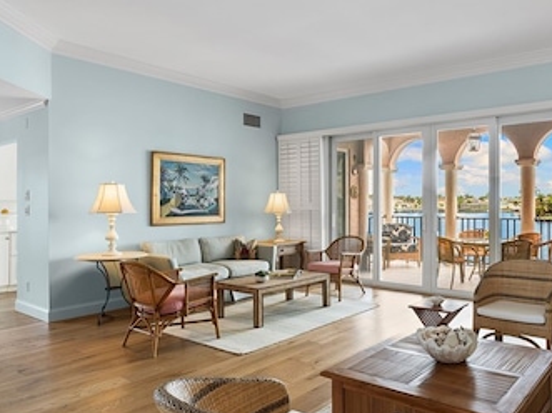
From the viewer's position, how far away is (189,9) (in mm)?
4236

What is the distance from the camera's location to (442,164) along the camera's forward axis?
18.8 feet

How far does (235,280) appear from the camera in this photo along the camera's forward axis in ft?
16.4

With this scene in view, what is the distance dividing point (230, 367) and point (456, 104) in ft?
13.4

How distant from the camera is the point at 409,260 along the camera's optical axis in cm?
625

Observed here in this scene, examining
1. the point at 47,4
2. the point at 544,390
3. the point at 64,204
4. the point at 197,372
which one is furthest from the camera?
the point at 64,204

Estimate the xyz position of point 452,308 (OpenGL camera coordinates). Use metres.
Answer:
(1.08, -0.62, -2.60)

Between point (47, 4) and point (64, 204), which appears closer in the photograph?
point (47, 4)

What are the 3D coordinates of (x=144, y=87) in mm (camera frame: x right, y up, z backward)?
(-1532, 1468, -6082)

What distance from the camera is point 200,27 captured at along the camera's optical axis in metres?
4.65

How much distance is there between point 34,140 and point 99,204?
1139mm

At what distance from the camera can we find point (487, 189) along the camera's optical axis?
522 centimetres

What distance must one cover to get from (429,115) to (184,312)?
382 centimetres

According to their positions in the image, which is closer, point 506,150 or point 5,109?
point 506,150

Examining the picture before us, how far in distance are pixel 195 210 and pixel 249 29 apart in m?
2.77

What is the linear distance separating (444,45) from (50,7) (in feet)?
12.2

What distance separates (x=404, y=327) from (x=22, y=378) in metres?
3.11

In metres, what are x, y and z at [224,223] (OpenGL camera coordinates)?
(-0.67, -0.25, -6.89)

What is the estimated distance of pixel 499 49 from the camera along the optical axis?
15.4 feet

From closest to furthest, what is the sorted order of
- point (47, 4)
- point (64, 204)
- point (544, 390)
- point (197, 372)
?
point (544, 390) → point (197, 372) → point (47, 4) → point (64, 204)

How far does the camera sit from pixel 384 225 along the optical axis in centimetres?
647

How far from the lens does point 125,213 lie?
5.86m
